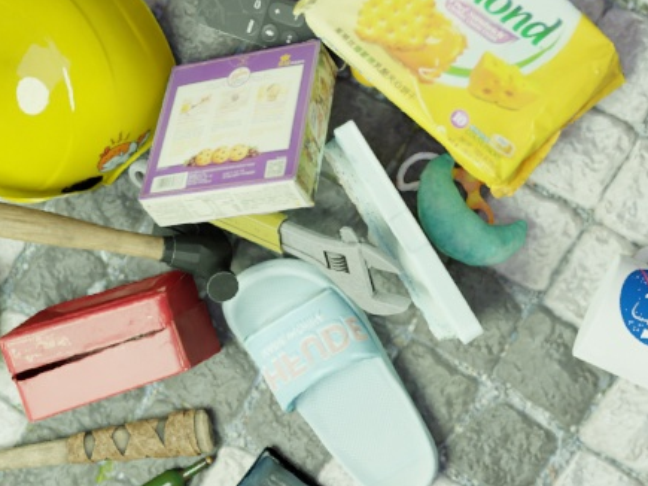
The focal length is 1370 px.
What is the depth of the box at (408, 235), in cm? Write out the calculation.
Edges: (332, 131), (466, 342)
True span across the view ≈ 20.4 cm
Span in pixels = √((466 - 332)² + (342 - 131)²) = 250 px
Depth = focal length × true span / span in pixels = 1370 × 20.4 / 250 = 111.8 cm
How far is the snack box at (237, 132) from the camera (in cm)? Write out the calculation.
Edges: (154, 134), (327, 134)
True span across the view ≈ 14.3 cm
Span in pixels = 327 - 154 = 173 px
Depth = focal length × true span / span in pixels = 1370 × 14.3 / 173 = 113.2 cm
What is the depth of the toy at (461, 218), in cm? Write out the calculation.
Edges: (421, 171), (515, 254)
True span across the view ≈ 10.3 cm
Span in pixels = √((515 - 421)² + (254 - 171)²) = 125 px
Depth = focal length × true span / span in pixels = 1370 × 10.3 / 125 = 112.9 cm
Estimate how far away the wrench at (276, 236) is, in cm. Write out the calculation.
Edges: (142, 159), (410, 308)
True span across the view ≈ 25.8 cm
Span in pixels = √((410 - 142)² + (308 - 159)²) = 307 px
Depth = focal length × true span / span in pixels = 1370 × 25.8 / 307 = 115.1 cm
